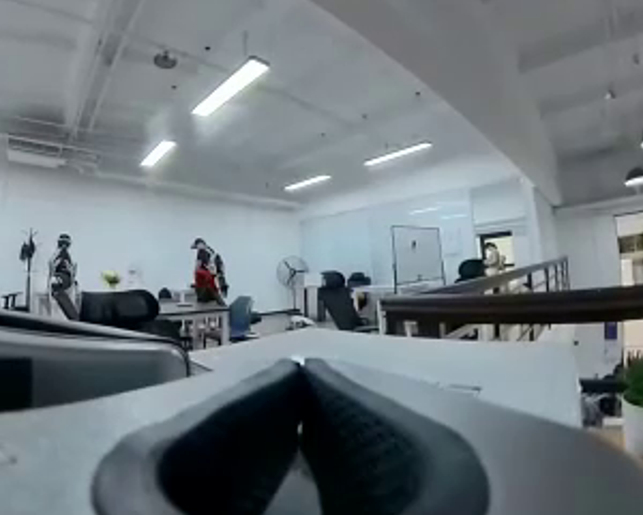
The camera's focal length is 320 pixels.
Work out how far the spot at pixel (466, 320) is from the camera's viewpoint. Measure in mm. ~913 millimetres
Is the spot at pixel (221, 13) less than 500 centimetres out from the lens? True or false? True
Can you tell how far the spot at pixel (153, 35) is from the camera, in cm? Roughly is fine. ~270 centimetres
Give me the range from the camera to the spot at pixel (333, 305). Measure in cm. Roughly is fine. ~289 centimetres
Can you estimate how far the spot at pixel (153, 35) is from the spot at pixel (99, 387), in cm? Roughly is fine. ~394 centimetres
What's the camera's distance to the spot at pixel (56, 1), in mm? ~1916 millimetres
